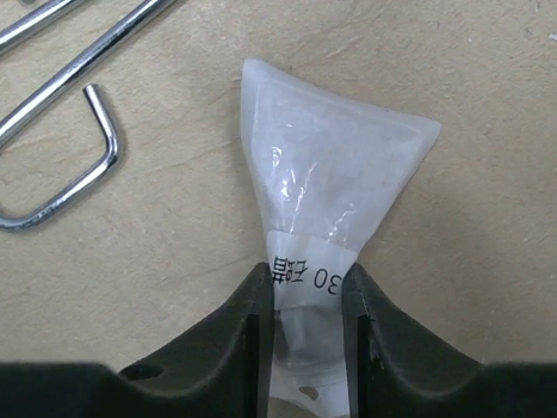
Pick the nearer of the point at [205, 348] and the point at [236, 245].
the point at [205, 348]
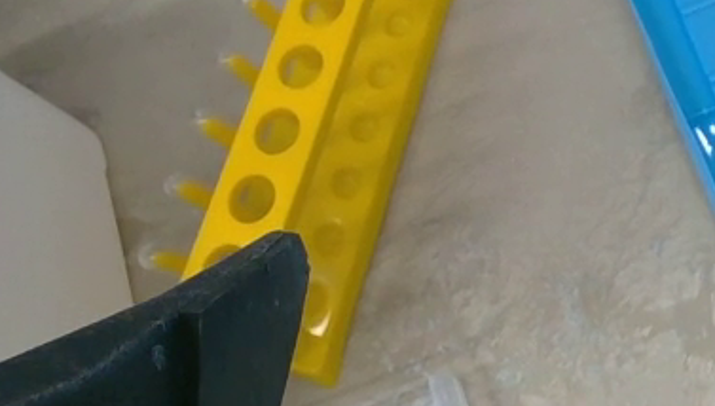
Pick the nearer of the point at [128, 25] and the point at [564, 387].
the point at [564, 387]
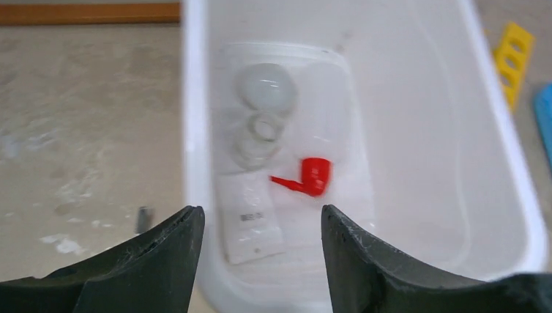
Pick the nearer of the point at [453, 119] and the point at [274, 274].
the point at [453, 119]
